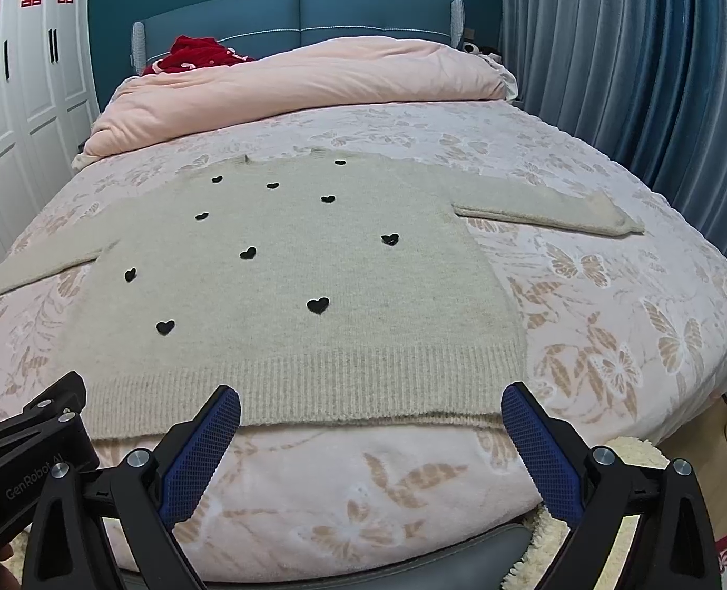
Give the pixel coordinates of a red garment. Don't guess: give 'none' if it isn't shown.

column 195, row 52

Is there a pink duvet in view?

Yes.

